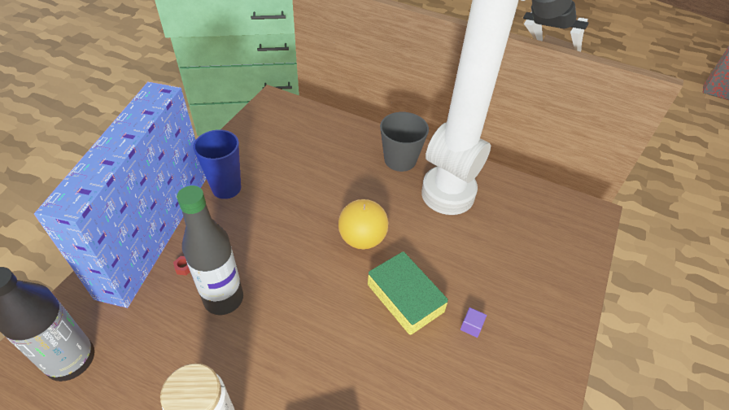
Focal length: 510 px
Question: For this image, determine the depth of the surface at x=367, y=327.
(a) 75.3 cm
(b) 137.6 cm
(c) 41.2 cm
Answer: a

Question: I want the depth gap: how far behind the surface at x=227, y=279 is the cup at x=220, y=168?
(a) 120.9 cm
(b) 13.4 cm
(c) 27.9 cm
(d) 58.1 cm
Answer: b

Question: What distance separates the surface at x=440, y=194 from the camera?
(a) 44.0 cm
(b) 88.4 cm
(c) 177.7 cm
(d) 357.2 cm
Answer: b

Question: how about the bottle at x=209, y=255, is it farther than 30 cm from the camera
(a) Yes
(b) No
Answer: a

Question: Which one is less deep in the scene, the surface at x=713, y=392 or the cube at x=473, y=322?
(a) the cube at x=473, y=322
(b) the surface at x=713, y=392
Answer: a

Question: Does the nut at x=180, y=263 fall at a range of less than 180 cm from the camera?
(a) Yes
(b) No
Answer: a

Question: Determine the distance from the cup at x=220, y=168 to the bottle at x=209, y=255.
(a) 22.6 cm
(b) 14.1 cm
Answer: a

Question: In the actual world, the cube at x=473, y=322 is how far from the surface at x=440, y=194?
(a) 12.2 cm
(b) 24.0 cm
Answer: b

